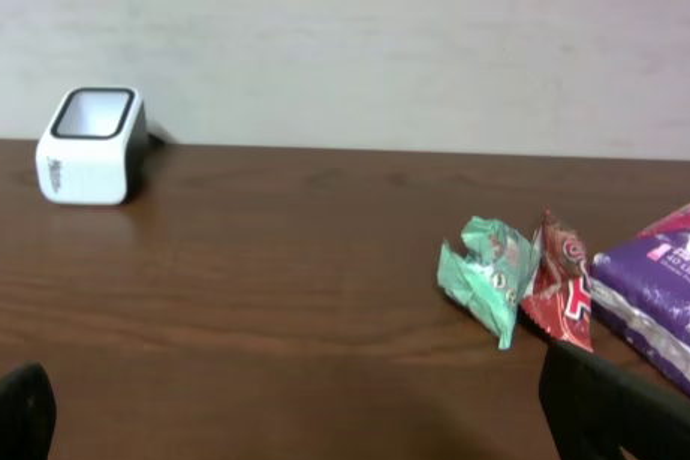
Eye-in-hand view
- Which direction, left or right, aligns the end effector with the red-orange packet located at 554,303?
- Right
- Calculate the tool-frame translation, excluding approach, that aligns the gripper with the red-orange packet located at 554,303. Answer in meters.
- 0.174m right and 0.108m down
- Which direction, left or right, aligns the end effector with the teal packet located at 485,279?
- Right
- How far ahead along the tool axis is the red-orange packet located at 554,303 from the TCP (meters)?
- 0.191m
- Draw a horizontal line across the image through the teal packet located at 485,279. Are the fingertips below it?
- Yes
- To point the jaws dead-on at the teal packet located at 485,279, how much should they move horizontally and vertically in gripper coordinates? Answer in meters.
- 0.135m right and 0.101m down
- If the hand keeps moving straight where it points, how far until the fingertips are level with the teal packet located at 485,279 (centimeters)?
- 20.9cm
